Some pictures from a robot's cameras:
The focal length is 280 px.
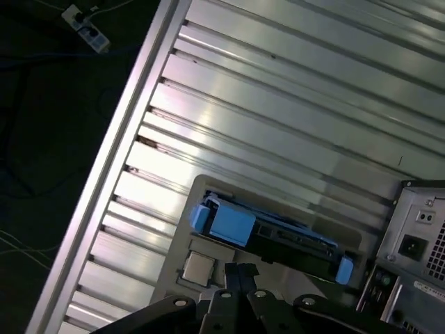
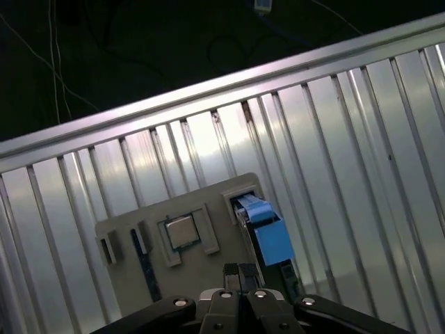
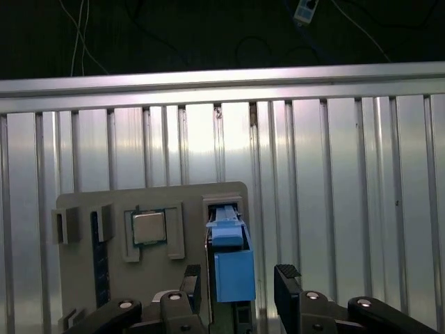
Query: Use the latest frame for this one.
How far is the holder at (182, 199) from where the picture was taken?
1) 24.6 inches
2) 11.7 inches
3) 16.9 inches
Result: 2
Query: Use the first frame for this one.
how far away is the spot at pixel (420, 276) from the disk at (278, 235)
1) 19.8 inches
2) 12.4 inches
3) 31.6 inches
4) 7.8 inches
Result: 4
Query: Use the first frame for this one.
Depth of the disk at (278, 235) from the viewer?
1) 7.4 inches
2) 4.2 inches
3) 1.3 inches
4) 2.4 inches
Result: 1
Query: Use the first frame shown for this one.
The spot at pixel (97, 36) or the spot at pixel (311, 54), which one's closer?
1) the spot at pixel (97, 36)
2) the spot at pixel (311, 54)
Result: 2
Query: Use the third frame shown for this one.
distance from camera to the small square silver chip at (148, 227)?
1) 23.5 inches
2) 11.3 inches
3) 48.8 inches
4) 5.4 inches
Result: 2
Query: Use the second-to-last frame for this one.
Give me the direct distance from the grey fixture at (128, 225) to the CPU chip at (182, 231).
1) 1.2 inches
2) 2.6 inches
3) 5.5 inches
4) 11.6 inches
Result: 2
